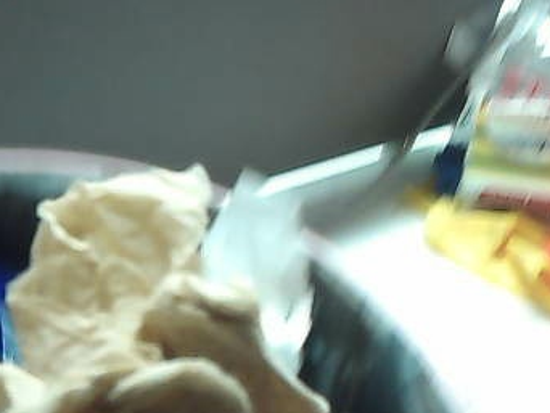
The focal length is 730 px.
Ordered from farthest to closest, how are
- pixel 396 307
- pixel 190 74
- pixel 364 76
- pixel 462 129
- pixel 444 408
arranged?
pixel 462 129
pixel 364 76
pixel 190 74
pixel 396 307
pixel 444 408

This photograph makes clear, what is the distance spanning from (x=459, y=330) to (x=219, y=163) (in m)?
0.26

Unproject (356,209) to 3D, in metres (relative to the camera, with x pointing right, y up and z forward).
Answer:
(0.083, -0.003, 0.760)

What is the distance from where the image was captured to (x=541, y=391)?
588 millimetres

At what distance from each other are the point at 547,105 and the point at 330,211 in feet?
0.74

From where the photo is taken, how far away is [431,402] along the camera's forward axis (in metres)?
0.21

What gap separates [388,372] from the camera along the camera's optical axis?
221 millimetres

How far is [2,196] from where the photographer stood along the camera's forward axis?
0.26m

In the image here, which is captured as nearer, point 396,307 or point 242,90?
point 396,307

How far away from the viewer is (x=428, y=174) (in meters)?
0.84

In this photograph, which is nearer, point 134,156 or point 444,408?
point 444,408

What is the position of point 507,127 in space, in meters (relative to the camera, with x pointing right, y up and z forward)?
(0.222, 0.076, 0.728)

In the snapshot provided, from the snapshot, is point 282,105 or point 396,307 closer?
point 396,307

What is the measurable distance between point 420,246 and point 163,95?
0.30 meters

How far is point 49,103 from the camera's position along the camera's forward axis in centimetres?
51.7

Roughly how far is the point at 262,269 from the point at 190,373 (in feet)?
0.48

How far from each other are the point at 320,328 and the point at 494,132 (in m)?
0.54

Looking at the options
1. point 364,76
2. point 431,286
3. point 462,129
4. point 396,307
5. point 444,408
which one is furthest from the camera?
point 462,129

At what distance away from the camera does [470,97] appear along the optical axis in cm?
78.9

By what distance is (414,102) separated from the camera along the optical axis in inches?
32.44

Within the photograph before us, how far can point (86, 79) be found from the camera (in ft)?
1.73

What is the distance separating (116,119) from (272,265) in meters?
0.35

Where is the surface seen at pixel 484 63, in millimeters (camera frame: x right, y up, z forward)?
(216, 148, 785)
